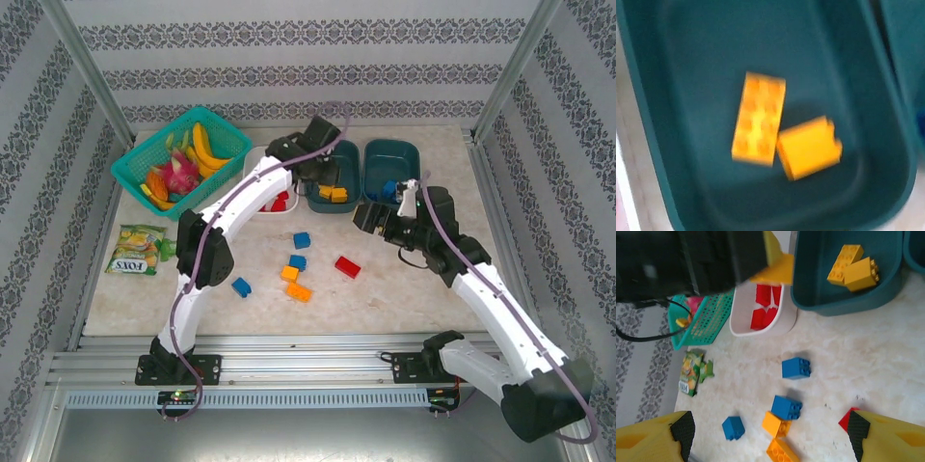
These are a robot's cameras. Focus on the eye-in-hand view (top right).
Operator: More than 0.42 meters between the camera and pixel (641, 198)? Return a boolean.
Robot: false
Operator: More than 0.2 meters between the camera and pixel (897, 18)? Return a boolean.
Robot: true
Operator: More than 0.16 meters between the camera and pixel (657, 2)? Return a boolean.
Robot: true
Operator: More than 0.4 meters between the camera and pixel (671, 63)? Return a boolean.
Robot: false
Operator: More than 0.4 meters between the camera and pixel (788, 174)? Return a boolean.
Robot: false
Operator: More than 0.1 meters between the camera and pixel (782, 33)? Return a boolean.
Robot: true
